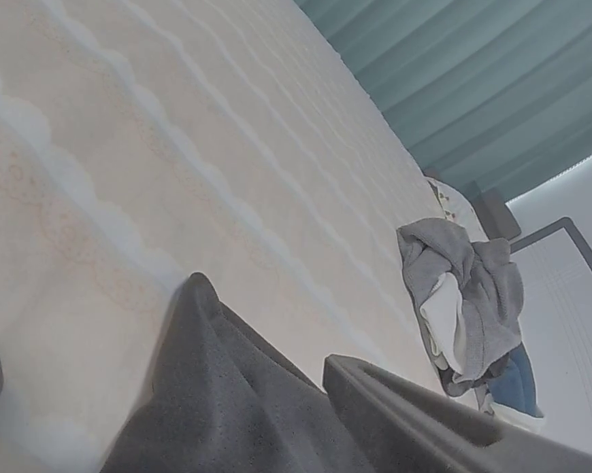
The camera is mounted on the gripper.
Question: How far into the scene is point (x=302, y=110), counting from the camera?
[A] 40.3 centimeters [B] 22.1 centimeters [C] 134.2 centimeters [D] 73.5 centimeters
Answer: A

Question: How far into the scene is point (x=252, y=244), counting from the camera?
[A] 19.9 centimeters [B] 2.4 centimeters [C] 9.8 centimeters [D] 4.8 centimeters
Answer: A

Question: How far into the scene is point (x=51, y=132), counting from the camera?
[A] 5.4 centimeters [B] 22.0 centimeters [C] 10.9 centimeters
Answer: C

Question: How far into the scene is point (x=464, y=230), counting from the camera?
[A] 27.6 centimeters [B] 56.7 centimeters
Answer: B

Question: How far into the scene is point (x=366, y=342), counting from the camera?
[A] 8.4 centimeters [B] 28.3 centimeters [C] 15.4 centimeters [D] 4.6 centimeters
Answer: B

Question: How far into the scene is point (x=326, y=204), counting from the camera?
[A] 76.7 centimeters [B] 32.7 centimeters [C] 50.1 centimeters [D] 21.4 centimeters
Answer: B

